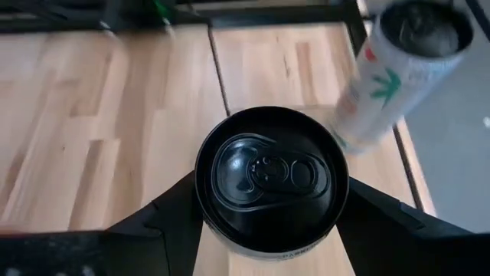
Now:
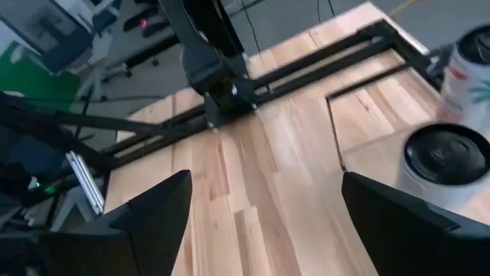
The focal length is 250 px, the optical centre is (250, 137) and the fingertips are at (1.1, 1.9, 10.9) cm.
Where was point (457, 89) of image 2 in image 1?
[363, 72]
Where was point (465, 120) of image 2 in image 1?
[356, 116]
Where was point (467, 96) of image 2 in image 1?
[368, 84]
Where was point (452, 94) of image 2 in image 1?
[356, 78]
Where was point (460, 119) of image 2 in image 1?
[353, 112]
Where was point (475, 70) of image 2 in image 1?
[386, 51]
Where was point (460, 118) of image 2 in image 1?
[353, 111]
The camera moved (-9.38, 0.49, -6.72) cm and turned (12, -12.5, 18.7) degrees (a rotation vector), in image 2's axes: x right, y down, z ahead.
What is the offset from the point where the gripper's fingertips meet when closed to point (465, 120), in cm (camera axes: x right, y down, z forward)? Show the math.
In image 1: (356, 116)
Lens distortion: small
With the camera's turn undone = (356, 116) rotated by (-12, 12.5, -18.7) degrees = (420, 122)
Parallax in x = 420 − 465 = -45 px
Pixels from centre = 420 − 250 = 170 px
Depth = (focal length × move right − pixels from centre × move ahead) / parallax = (250 × (-9.38) − 170 × (-6.72)) / (-45) = (-2345 − (-1142.4)) / (-45) = -1202.6 / (-45) = 26.7 cm
Right of the camera ≈ 23.2 cm
Down from the camera ≈ -1.8 cm
Offset = (right, down, depth) − fingertips = (23.2, -1.8, 26.7) − (1.1, 1.9, 10.9) = (22.1, -3.7, 15.8) cm
Would the fingertips close on that exact spot? no
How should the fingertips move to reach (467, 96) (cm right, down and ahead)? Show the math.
In image 1: (368, 84)
Lens distortion: small
With the camera's turn undone = (368, 84) rotated by (-12, 12.5, -18.7) degrees = (418, 86)
Parallax in x = 418 − 467 = -49 px
Pixels from centre = 418 − 250 = 168 px
Depth = (focal length × move right − pixels from centre × move ahead) / parallax = (250 × (-9.38) − 168 × (-6.72)) / (-49) = (-2345 − (-1128.96)) / (-49) = -1216.04 / (-49) = 24.8 cm
Right of the camera ≈ 21.8 cm
Down from the camera ≈ -4.1 cm
Offset = (right, down, depth) − fingertips = (21.8, -4.1, 24.8) − (1.1, 1.9, 10.9) = (20.7, -6.0, 13.9) cm
Would the fingertips close on that exact spot? no
